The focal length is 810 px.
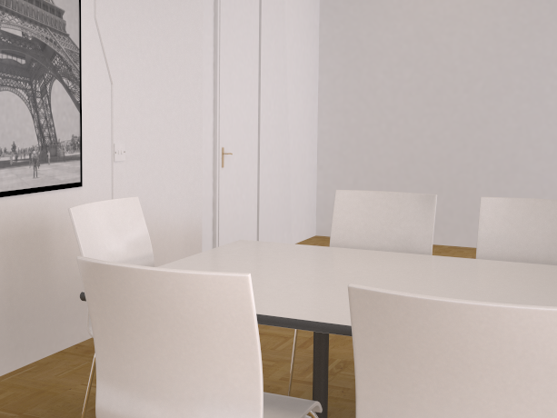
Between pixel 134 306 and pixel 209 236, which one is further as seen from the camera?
pixel 209 236

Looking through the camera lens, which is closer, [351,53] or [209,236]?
[209,236]

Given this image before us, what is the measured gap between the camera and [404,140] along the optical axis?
816cm

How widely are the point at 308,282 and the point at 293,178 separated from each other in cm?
521

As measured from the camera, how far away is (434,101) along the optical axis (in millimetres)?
8007

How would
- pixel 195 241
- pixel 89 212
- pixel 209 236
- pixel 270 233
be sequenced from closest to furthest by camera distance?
pixel 89 212, pixel 195 241, pixel 209 236, pixel 270 233

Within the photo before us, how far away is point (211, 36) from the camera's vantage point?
6.10 metres

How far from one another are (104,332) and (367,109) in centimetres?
650

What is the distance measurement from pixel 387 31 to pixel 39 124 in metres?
4.89

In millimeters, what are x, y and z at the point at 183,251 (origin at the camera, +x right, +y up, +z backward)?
(-659, -291, -5535)

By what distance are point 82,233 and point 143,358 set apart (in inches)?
42.1

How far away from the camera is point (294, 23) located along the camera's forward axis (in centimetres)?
771

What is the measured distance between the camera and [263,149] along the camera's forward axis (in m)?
7.18

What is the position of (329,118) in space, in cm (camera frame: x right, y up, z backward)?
(53, 94, -842)

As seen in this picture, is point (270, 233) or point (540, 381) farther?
point (270, 233)

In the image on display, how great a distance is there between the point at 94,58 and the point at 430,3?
4450 mm

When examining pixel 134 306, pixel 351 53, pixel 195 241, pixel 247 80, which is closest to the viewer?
pixel 134 306

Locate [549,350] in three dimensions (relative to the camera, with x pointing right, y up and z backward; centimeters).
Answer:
(52, -27, -160)

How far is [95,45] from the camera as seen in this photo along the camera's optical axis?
443cm

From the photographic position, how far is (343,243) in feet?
12.5

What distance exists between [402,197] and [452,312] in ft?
7.15

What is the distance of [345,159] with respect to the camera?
8401mm

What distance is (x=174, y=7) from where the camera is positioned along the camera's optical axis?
206 inches
